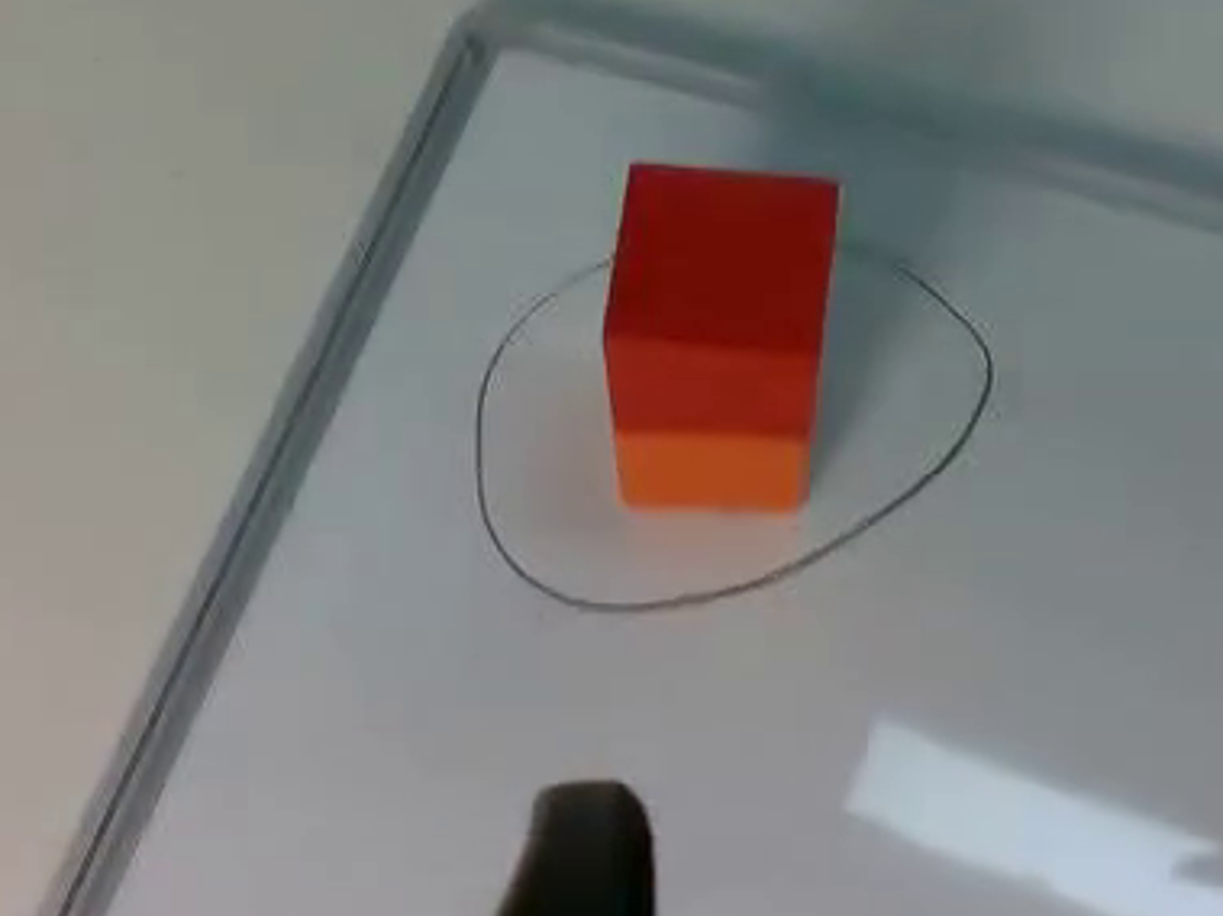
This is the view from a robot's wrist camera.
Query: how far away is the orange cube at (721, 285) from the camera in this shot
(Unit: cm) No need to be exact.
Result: 45
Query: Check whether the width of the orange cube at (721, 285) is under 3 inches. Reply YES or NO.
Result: YES.
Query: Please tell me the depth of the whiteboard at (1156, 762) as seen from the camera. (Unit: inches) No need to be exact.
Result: 20
